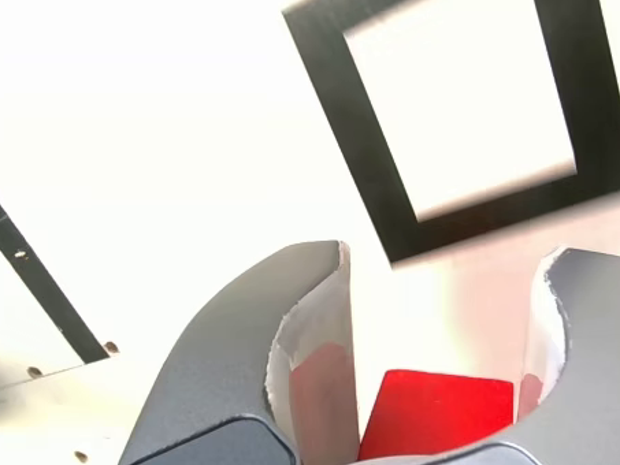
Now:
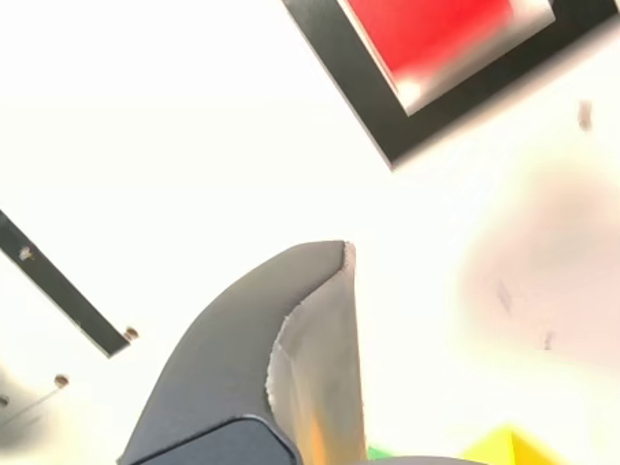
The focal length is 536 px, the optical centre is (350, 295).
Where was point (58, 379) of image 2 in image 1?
[31, 370]
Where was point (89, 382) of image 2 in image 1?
[63, 382]
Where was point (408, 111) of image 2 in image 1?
[418, 217]
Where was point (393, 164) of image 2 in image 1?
[394, 264]
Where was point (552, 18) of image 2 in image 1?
[574, 171]
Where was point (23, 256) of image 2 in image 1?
[18, 255]
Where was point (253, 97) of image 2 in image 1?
[272, 172]
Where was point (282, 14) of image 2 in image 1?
[316, 105]
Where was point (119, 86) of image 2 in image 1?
[143, 130]
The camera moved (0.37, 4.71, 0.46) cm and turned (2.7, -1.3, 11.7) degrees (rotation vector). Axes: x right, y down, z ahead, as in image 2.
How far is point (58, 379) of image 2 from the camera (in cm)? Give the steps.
Match in image 1: (31, 370)
Lens distortion: small
Corrected for the turn = (31, 370) rotated by (-2.7, 1.3, -11.7) degrees = (68, 457)
Disparity in y = 457 - 379 = 78 px
Pixels from centre = 457 - 295 = 162 px
Depth = (focal length * move down - pixels from centre * move ahead) / disparity = (536 * 4.71 - 162 * 0.46) / 78 = (2524.56 - 74.52) / 78 = 2450.04 / 78 = 31.4 cm
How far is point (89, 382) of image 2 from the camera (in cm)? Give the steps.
Match in image 1: (63, 382)
Lens distortion: small
Corrected for the turn = (63, 382) rotated by (-2.7, 1.3, -11.7) degrees = (101, 462)
Disparity in y = 462 - 382 = 80 px
Pixels from centre = 462 - 295 = 167 px
Depth = (focal length * move down - pixels from centre * move ahead) / disparity = (536 * 4.71 - 167 * 0.46) / 80 = (2524.56 - 76.82) / 80 = 2447.74 / 80 = 30.6 cm
